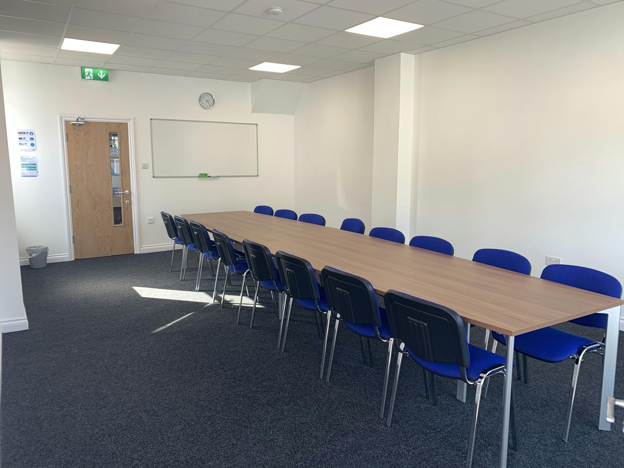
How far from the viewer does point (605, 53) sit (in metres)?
4.14

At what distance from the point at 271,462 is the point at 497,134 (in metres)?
4.48

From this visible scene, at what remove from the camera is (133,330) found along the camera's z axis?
4.08m

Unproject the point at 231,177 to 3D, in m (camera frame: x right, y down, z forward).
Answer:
(-1.57, -1.10, 8.50)

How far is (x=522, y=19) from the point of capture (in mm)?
4512

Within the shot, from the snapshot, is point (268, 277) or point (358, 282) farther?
point (268, 277)

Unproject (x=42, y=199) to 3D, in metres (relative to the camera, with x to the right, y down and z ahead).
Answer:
(-4.21, -0.54, 6.80)

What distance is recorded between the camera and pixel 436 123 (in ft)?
19.4

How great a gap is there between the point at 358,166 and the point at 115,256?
4.42 meters

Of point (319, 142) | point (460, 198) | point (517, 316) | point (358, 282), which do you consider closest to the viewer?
point (517, 316)

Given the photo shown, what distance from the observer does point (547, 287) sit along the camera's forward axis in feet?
8.97

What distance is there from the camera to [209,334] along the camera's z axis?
3984 mm

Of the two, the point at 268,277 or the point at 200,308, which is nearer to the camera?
the point at 268,277

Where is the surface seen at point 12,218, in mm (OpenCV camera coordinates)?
(-2698, -143, 3924)

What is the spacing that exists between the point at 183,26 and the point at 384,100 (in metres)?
2.91

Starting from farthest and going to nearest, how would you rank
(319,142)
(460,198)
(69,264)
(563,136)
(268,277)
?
(319,142)
(69,264)
(460,198)
(563,136)
(268,277)

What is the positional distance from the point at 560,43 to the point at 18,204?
7.49m

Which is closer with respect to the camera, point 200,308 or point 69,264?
point 200,308

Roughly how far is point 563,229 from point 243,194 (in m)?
5.77

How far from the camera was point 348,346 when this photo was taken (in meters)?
3.71

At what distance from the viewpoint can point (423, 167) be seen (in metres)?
6.15

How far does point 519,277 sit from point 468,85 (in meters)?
3.35

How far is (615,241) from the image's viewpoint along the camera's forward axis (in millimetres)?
4215
